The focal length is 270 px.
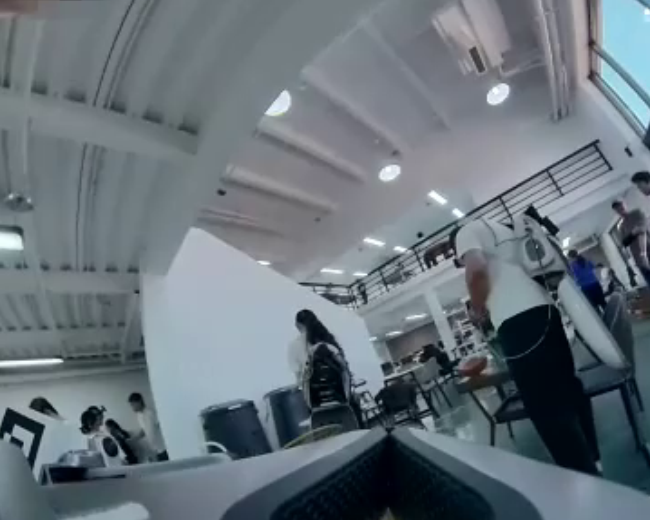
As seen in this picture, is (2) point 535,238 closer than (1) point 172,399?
Yes

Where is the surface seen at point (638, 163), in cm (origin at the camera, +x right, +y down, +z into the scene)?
(522.7, -199.3, 276.5)

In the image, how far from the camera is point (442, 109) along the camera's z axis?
18.941 feet

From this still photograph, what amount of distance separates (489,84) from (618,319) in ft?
21.026

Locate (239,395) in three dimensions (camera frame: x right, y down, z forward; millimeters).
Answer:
(-1057, 1544, 3026)

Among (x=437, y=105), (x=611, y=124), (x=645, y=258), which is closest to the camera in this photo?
(x=645, y=258)

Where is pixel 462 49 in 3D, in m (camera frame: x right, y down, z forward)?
(2.015, -3.584, 3.653)

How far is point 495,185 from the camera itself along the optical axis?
5.532 metres

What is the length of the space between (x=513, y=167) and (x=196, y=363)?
6950 mm

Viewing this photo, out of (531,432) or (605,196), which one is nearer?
(531,432)

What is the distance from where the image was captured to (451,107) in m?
5.744

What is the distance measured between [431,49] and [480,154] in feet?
8.850

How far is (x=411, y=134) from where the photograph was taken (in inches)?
258.89

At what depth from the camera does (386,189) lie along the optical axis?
771.0 centimetres

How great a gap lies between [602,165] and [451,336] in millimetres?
5121

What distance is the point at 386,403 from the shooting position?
107.54 inches

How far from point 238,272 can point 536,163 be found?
639.4 centimetres

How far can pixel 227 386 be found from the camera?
299.7 cm

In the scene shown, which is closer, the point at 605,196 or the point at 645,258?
the point at 645,258

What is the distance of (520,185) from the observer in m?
5.006

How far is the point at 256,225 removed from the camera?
8667 millimetres

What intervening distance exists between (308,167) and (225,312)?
16.129 ft

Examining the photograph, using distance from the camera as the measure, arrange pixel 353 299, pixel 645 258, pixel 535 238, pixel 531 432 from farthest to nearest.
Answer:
pixel 353 299, pixel 645 258, pixel 531 432, pixel 535 238
